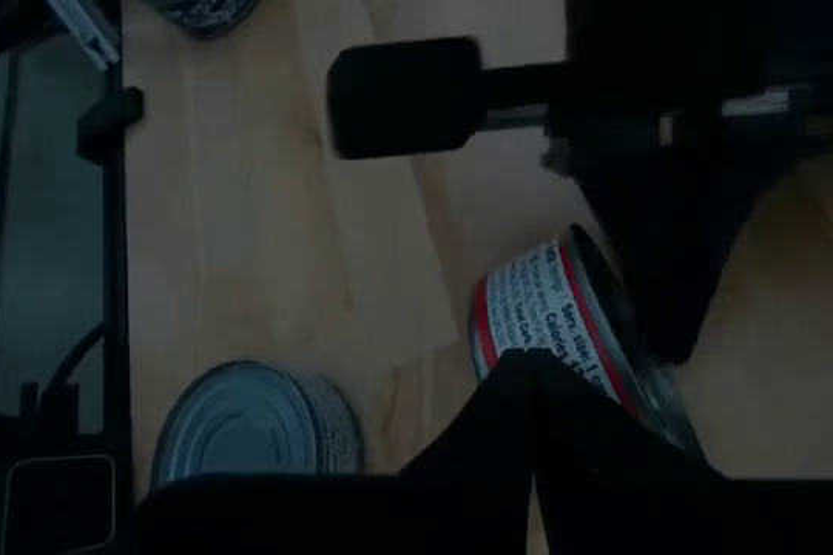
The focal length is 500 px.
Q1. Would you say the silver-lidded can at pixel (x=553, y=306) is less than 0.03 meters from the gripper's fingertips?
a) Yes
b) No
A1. a

